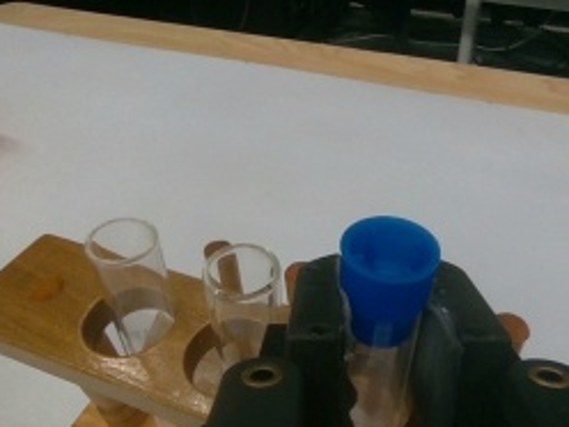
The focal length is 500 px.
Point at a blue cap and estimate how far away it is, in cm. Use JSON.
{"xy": [391, 249], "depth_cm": 7.2}
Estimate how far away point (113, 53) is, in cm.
43.6
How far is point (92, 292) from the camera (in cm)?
12.9
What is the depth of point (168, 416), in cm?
10.9
